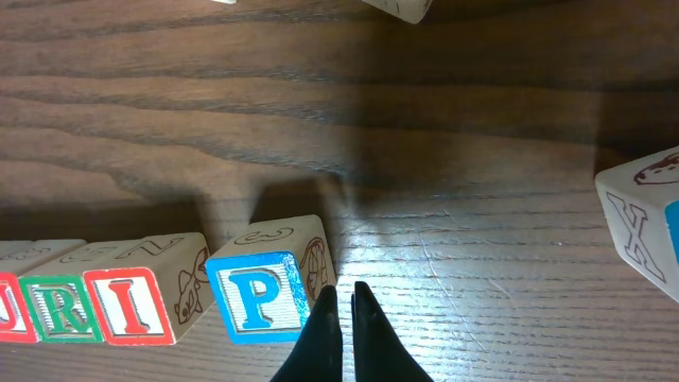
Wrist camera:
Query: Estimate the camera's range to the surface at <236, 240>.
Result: 4.5in
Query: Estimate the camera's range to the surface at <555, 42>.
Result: 3.8in
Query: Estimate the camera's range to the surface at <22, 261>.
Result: 5.2in
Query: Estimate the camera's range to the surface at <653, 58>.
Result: 3.6in
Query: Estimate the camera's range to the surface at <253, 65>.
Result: 4.6in
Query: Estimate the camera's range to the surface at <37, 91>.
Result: 5.4in
